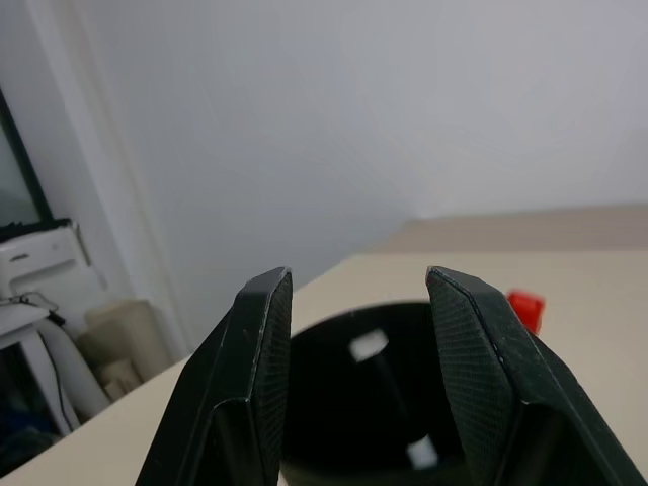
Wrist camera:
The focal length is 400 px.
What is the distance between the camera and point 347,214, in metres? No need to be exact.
About 0.83 metres from the camera.
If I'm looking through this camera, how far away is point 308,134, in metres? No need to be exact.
Somewhere near 0.82 metres.
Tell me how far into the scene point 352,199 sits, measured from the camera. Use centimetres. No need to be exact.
Depth: 82 centimetres.
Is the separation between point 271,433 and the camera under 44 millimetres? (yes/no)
No.
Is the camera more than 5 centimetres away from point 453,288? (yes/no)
Yes.
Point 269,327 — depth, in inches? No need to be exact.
3 inches or so.
